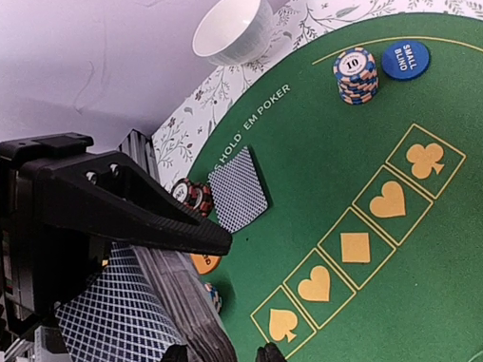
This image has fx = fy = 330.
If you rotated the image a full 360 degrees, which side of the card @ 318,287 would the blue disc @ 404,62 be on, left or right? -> right
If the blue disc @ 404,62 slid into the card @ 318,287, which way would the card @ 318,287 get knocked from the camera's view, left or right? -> left
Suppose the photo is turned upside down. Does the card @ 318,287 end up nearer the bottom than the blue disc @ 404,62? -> no
